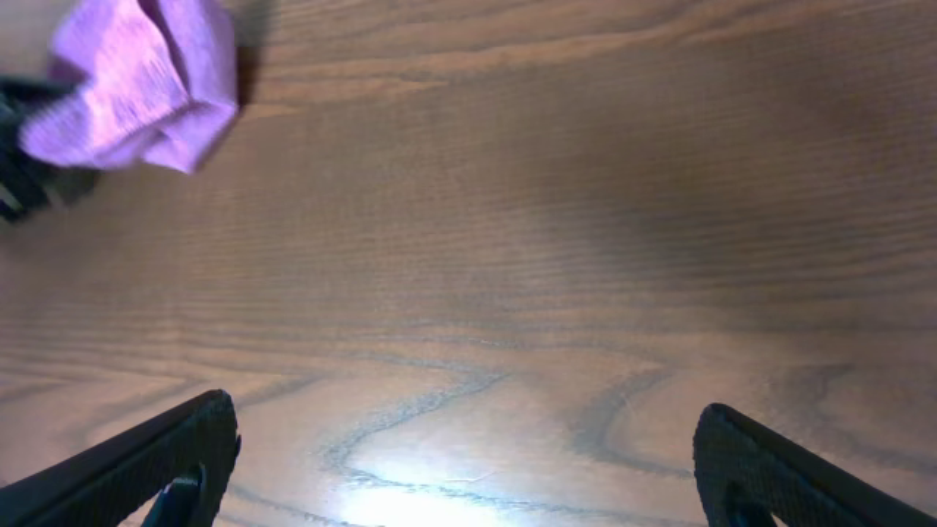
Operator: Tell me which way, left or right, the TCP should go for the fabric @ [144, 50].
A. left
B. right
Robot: A
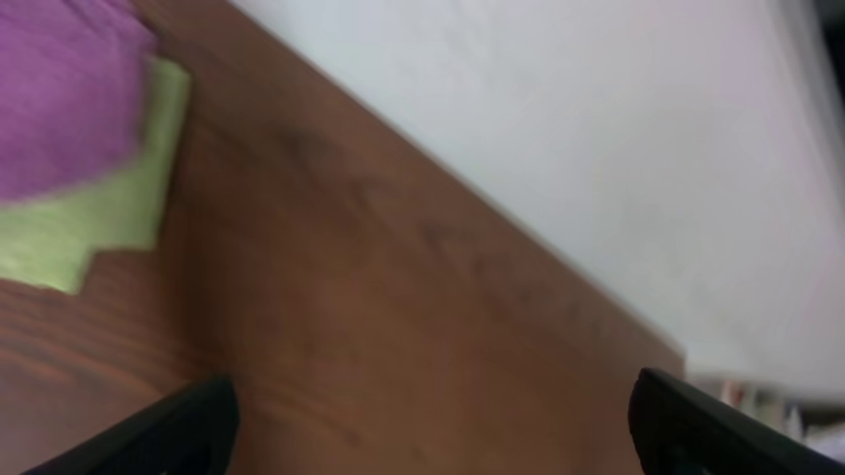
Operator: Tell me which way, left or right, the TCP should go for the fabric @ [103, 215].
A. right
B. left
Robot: B
